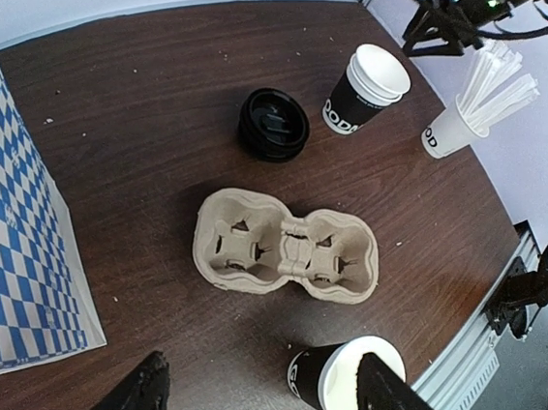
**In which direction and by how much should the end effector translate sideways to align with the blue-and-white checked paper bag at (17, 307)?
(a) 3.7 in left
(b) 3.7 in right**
(a)

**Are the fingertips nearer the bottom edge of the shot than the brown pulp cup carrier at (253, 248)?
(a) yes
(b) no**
(a)

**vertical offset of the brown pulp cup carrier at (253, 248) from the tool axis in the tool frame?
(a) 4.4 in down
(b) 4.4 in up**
(a)

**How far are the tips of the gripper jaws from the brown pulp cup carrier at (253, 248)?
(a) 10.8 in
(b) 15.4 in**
(a)

